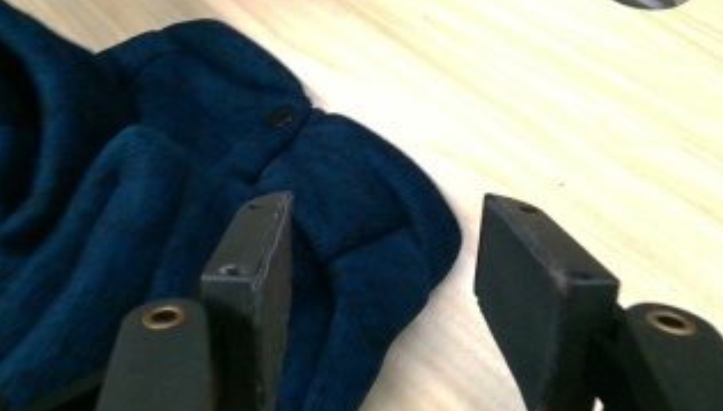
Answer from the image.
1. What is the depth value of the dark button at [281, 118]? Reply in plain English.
In this image, the depth of the dark button at [281, 118] is roughly 194 millimeters.
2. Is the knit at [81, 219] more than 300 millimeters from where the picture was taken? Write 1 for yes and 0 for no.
0
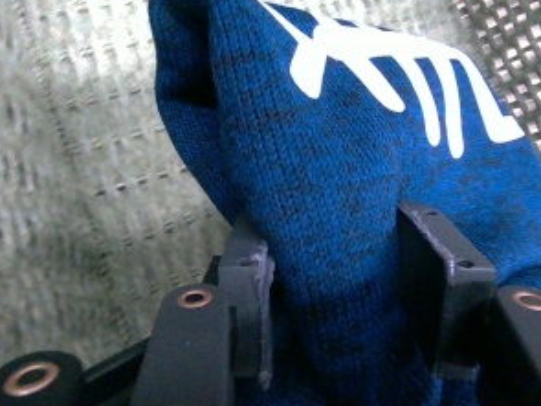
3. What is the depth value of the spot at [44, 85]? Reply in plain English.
In this image, the depth of the spot at [44, 85] is roughly 210 millimeters.
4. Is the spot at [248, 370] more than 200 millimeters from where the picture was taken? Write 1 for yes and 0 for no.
0
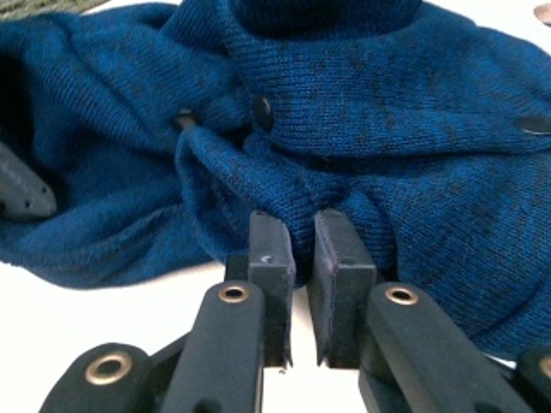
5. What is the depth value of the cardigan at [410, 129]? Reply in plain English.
In this image, the depth of the cardigan at [410, 129] is roughly 108 millimeters.
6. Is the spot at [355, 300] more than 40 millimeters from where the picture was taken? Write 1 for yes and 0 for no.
1
